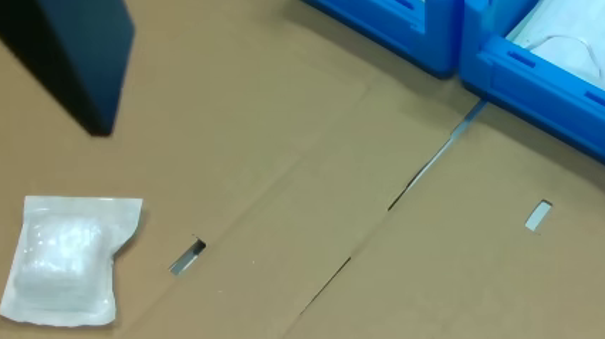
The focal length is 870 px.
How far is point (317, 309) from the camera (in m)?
0.54
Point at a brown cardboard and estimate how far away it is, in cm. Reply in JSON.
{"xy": [271, 132], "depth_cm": 61.6}
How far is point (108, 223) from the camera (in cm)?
54.0
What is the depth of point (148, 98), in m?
0.62
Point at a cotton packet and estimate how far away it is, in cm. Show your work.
Pixel: (73, 236)
Endpoints: (54, 325), (84, 197)
Span in pixels = √((84 − 54)² + (325 − 197)²) = 131 px
Real span ≈ 8.0 cm
Depth = focal length × real span ÷ span in pixels = 870 × 8.0 ÷ 131 = 53.1 cm
